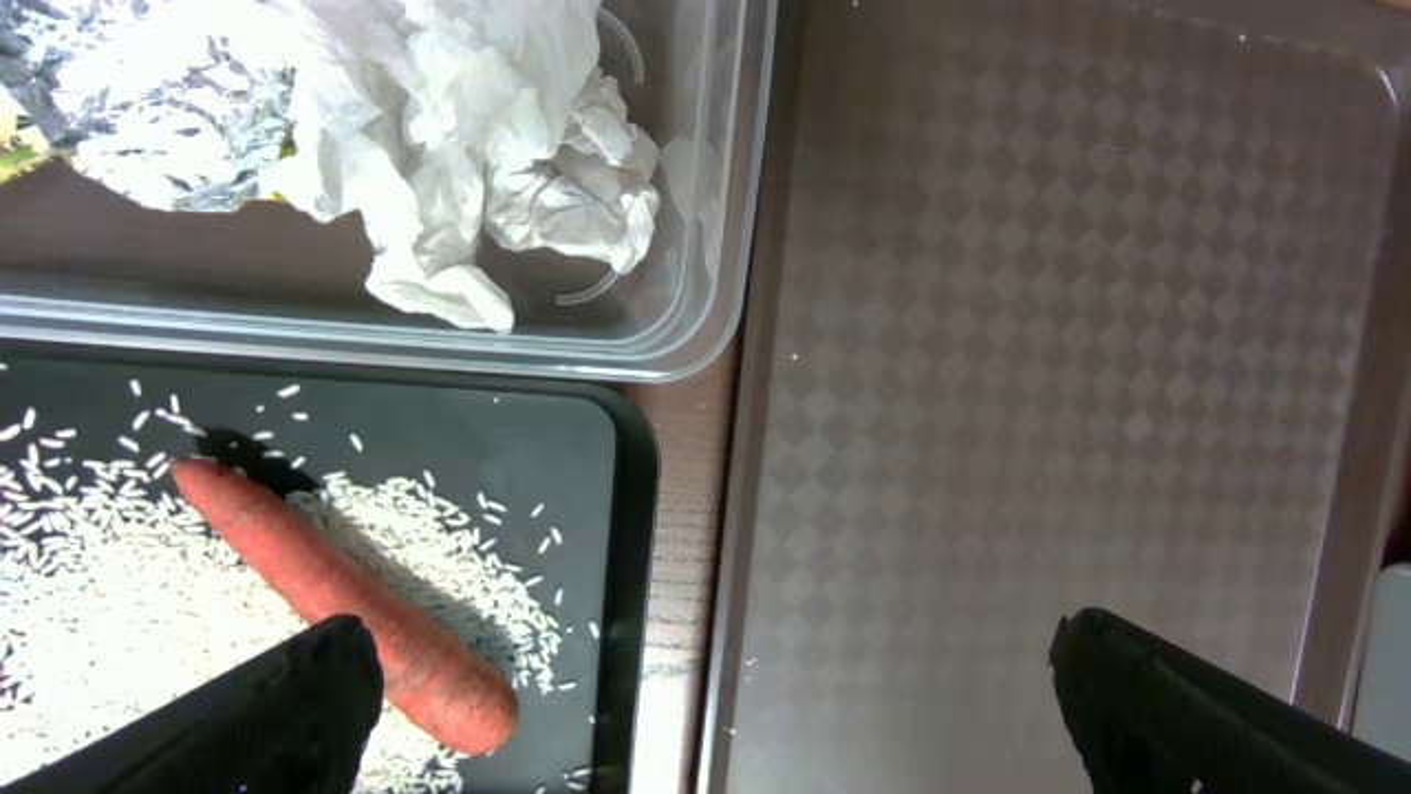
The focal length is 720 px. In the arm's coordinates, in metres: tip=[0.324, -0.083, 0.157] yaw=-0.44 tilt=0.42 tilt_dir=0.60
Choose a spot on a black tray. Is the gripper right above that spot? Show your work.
Black tray: at (536, 442)
Where the gripper would land: (605, 448)
Gap right in the picture: about -0.024 m
Gap up in the picture: about 0.002 m
Picture right, in the arm's axes = (cos(yaw), sin(yaw)) = (cos(-0.44), sin(-0.44)) = (0.905, -0.426)
Picture up, in the arm's axes = (-sin(yaw), cos(yaw)) = (0.426, 0.905)
Move = gap right * picture right + gap up * picture up = -0.024 * (0.905, -0.426) + 0.002 * (0.426, 0.905) = (-0.021, 0.012) m
Target = tip + move = (0.324, -0.083) + (-0.021, 0.012) = (0.303, -0.071) m
Distance to move = sqrt((-0.021)^2 + 0.012^2) = 0.024 m
Lined up (within 0.02 m)? 0.024 >= 0.02, so no
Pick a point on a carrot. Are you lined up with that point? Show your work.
Carrot: at (448, 687)
Where the gripper would land: (605, 448)
Gap right in the picture: about -0.051 m
Gap up in the picture: about -0.072 m
Picture right, in the arm's axes = (cos(yaw), sin(yaw)) = (cos(-0.44), sin(-0.44)) = (0.905, -0.426)
Picture up, in the arm's axes = (-sin(yaw), cos(yaw)) = (0.426, 0.905)
Move = gap right * picture right + gap up * picture up = -0.051 * (0.905, -0.426) + (-0.072) * (0.426, 0.905) = (-0.077, -0.043) m
Target = tip + move = (0.324, -0.083) + (-0.077, -0.043) = (0.247, -0.126) m
Distance to move = sqrt((-0.077)^2 + (-0.043)^2) = 0.088 m
Lined up (within 0.02 m)? 0.088 >= 0.02, so no
